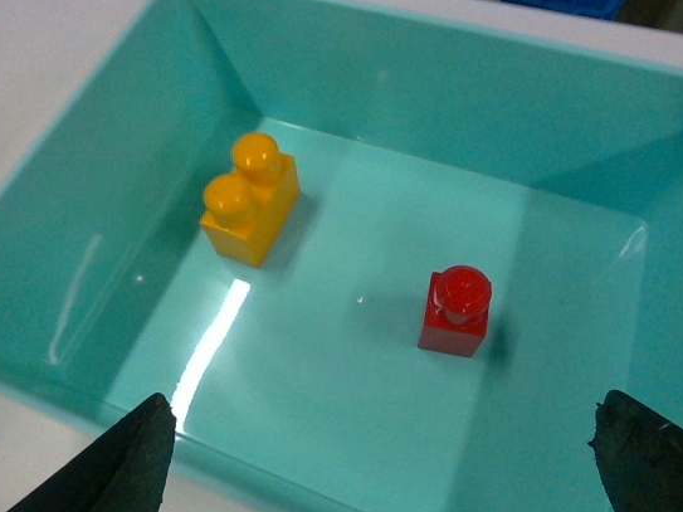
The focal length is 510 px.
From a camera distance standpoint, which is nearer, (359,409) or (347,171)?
(359,409)

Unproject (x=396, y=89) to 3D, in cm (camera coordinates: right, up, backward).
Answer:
(3.2, 9.5, -29.7)

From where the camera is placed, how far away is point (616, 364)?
0.269 metres

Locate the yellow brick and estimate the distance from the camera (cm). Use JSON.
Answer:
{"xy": [249, 199], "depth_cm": 26.7}

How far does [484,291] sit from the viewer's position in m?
0.237

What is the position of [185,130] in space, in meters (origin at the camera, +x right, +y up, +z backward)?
(-0.099, 0.080, -0.324)

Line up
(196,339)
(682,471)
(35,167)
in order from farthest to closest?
(196,339) > (35,167) > (682,471)

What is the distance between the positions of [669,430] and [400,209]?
0.246 metres

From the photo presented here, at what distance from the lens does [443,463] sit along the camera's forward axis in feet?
0.822

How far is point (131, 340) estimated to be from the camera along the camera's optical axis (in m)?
0.289

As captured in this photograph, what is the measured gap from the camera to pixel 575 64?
0.246 m

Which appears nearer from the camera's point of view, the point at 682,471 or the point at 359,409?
the point at 682,471

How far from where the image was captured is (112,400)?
0.273 m

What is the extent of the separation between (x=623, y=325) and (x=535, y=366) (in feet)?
0.183

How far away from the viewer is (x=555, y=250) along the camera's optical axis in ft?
0.991

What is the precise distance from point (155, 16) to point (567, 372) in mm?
294

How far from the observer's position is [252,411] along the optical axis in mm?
267

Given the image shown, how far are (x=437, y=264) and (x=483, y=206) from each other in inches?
1.99
